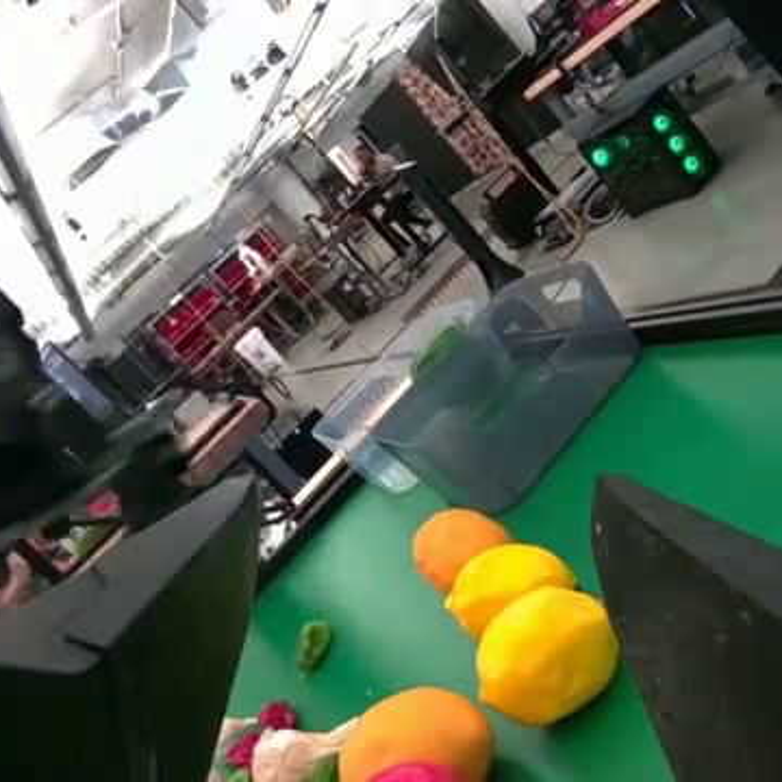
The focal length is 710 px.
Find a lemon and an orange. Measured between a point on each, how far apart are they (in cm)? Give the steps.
Lemon: at (546, 652), depth: about 31.2 cm
Orange: at (459, 533), depth: about 44.5 cm
Gap in the image plane: about 3.3 cm
Depth gap = 44.5 - 31.2 = 13.3 cm
Total distance = sqrt(gap in the image plane^2 + depth gap^2) = sqrt(3.3^2 + 13.3^2) = 13.7 cm
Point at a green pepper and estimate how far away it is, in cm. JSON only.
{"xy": [313, 639], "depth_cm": 55.8}
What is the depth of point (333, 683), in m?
0.508
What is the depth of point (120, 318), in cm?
464.1
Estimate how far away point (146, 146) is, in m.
4.620
